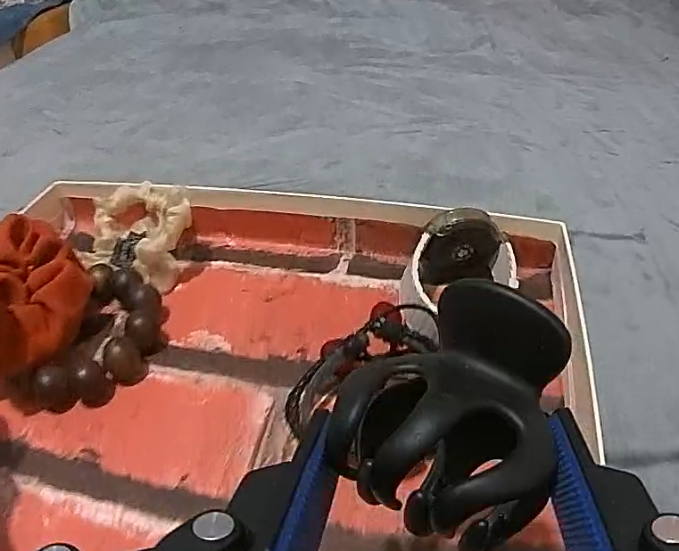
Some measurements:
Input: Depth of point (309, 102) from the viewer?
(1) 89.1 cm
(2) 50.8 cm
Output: (2) 50.8 cm
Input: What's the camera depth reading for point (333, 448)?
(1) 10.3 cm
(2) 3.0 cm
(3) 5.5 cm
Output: (1) 10.3 cm
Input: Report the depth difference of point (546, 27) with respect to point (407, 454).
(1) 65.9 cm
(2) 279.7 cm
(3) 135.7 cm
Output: (1) 65.9 cm
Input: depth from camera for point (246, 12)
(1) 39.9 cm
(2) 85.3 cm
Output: (2) 85.3 cm
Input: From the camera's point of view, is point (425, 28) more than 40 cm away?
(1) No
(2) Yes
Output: (2) Yes
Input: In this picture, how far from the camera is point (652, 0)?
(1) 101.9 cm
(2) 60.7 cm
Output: (1) 101.9 cm
